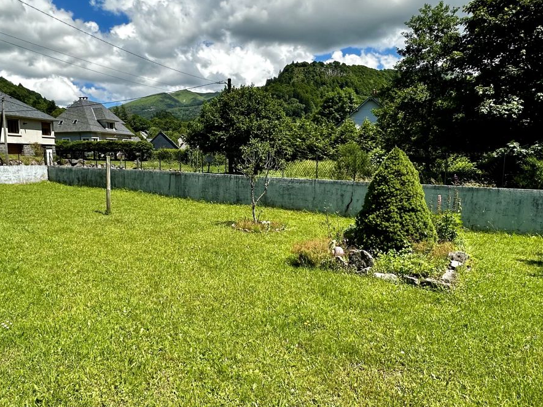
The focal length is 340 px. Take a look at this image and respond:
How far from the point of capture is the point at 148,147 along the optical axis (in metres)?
32.2

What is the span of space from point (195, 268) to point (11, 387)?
307 centimetres

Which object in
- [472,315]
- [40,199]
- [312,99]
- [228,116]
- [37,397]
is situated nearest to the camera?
[37,397]

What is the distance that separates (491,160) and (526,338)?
770 cm

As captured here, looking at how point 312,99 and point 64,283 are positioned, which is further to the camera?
point 312,99

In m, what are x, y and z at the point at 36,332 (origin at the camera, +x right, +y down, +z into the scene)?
(-2.45, 1.34, 3.27)

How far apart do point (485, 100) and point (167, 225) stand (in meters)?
10.3

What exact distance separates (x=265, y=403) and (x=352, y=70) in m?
71.4

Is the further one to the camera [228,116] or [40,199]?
[228,116]

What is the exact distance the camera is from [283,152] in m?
12.5

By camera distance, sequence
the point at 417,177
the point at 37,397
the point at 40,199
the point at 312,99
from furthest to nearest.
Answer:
the point at 312,99 → the point at 40,199 → the point at 417,177 → the point at 37,397

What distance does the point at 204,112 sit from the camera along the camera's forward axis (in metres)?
15.6

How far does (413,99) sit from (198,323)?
12869mm

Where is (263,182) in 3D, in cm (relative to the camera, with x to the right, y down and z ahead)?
(-36, -79, 1232)

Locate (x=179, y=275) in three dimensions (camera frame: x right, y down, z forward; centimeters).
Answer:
(-142, 111, 505)

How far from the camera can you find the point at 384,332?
3.69m

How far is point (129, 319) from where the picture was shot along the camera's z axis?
3.68m

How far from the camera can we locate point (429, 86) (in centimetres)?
1366

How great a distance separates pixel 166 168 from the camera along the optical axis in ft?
51.4

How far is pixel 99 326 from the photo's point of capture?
11.4 ft

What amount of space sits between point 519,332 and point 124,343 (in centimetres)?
407

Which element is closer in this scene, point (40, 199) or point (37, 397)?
point (37, 397)

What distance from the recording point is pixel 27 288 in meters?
4.29
